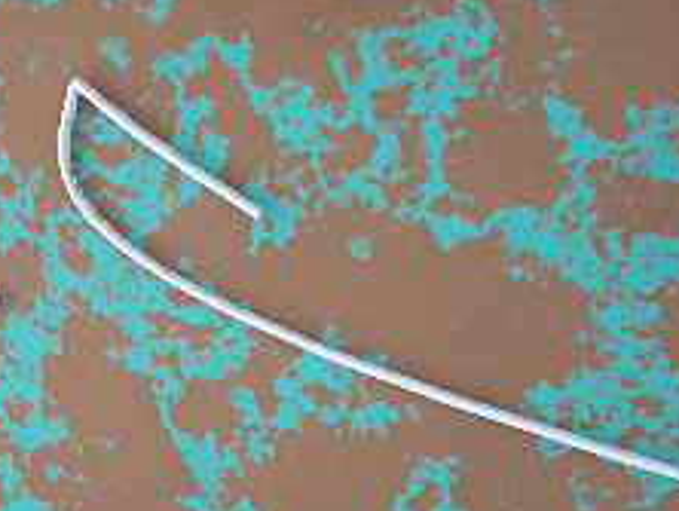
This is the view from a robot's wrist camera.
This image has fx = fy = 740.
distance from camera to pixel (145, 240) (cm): 35.3
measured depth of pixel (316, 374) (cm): 34.0
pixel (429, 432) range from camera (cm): 32.9
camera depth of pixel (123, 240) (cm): 35.3
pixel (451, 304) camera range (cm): 31.2
